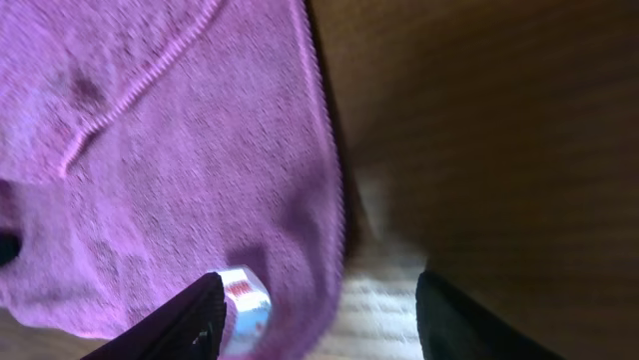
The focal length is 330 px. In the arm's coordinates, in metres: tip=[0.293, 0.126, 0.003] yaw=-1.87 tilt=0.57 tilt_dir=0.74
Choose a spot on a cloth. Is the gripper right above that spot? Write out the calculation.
Cloth: at (172, 176)
Spot straight below the gripper: (337, 278)
Error right in the picture ~ -0.079 m
Error up in the picture ~ 0.028 m
Picture right, in the arm's axes = (cos(yaw), sin(yaw)) = (cos(-1.87), sin(-1.87)) = (-0.295, -0.956)
Picture up, in the arm's axes = (-sin(yaw), cos(yaw)) = (0.956, -0.295)
Move = error right * picture right + error up * picture up = -0.079 * (-0.295, -0.956) + 0.028 * (0.956, -0.295) = (0.050, 0.067) m
Target = tip + move = (0.293, 0.126) + (0.050, 0.067) = (0.343, 0.193) m
Length of the move = sqrt(0.050**2 + 0.067**2) = 0.084 m
Lined up (within 0.02 m)? 0.084 >= 0.02, so no
